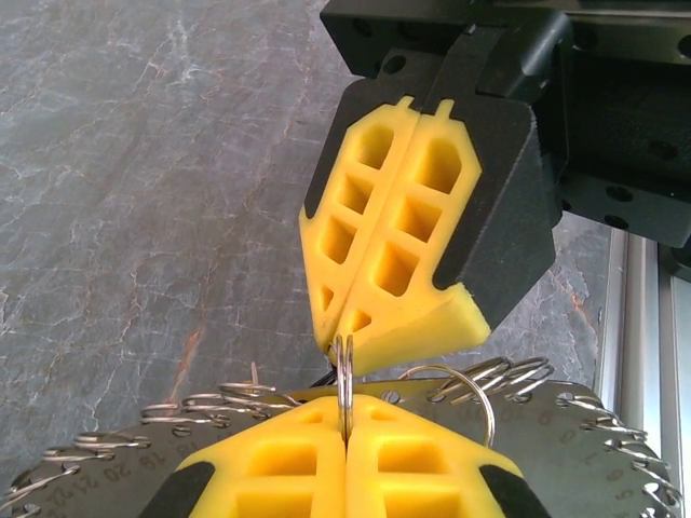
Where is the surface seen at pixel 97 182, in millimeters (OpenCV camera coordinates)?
(-146, -46, 254)

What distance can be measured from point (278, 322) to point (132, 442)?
111 millimetres

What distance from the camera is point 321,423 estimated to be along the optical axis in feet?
0.257

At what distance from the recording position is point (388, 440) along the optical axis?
2.82 inches

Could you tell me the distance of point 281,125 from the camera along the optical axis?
0.309 metres

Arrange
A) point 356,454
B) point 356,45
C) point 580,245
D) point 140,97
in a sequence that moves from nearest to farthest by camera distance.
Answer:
1. point 356,454
2. point 356,45
3. point 580,245
4. point 140,97

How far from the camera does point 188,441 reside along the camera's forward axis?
0.107 metres

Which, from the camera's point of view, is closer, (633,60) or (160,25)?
(633,60)

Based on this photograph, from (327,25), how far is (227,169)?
16.6 cm

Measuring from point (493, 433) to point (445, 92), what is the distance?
0.276 feet

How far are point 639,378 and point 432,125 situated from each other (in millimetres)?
216

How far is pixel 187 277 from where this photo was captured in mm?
224

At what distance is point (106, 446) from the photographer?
4.20 inches

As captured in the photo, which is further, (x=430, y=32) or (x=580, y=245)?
(x=580, y=245)

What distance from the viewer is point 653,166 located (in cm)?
10.0

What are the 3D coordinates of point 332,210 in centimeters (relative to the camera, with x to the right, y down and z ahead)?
(-0.2, -1.2, 10.9)

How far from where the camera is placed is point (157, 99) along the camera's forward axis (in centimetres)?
30.7
